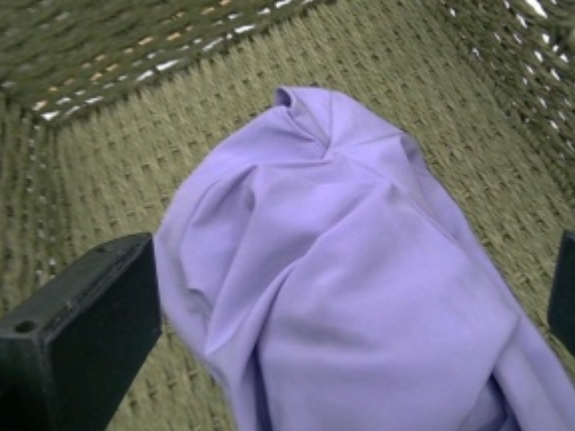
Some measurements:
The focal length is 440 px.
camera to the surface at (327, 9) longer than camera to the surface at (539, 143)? Yes.
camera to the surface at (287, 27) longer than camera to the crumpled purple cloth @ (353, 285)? Yes.
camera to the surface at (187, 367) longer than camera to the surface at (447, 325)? Yes.
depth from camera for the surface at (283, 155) 180 mm.
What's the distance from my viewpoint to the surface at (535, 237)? 193 mm.
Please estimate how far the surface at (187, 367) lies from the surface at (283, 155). 114 mm.
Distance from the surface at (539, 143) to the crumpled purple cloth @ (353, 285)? 134 mm.
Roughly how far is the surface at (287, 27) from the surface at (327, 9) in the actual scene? 28 mm.
